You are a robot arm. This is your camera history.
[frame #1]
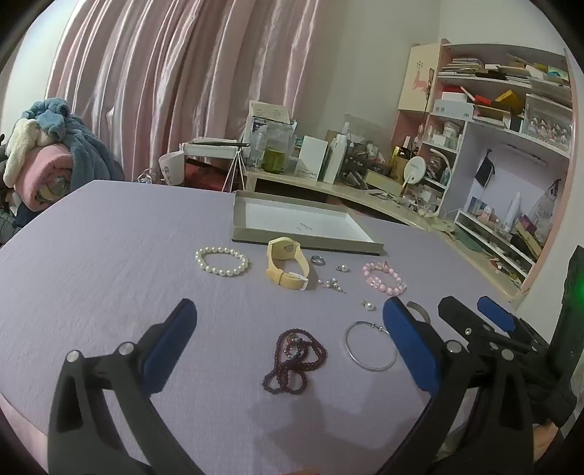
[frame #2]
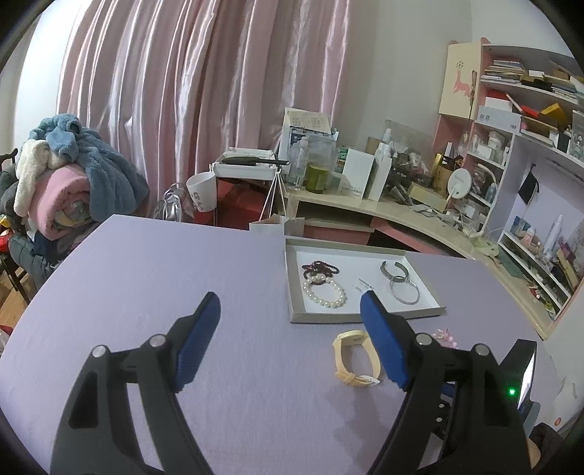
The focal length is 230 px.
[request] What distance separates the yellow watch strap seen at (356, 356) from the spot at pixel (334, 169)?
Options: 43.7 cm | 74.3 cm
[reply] 74.3 cm
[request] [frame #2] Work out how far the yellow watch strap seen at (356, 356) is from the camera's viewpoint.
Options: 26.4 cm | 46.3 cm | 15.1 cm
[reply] 26.4 cm
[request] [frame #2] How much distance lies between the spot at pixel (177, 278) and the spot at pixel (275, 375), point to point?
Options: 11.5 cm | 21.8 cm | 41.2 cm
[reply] 21.8 cm
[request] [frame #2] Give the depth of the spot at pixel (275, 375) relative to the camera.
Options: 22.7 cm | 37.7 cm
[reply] 22.7 cm
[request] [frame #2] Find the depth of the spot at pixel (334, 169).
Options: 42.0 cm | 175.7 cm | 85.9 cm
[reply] 85.9 cm
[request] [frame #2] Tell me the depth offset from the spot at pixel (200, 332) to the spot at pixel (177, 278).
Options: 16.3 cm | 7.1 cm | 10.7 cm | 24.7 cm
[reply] 24.7 cm
